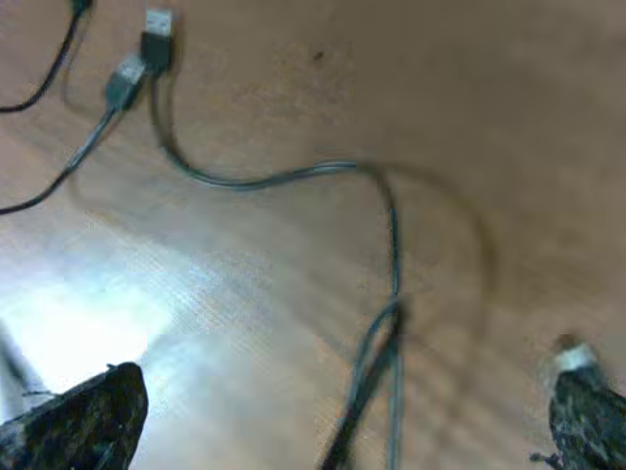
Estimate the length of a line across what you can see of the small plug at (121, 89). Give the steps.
Actual span ≈ 3.2 cm
Opposite edges: (112, 109), (138, 56)
Apparent span = √((138 - 112)² + (109 - 56)²) = 59 px
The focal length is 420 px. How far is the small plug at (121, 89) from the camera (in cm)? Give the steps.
Depth = focal length · actual span / apparent span = 420 · 3.2 / 59 = 22.8 cm
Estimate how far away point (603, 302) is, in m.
0.144
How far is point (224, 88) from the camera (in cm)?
21.3
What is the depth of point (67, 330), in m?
0.228
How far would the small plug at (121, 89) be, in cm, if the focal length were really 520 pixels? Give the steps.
Depth = focal length · actual span / apparent span = 520 · 3.2 / 59 = 28.2 cm
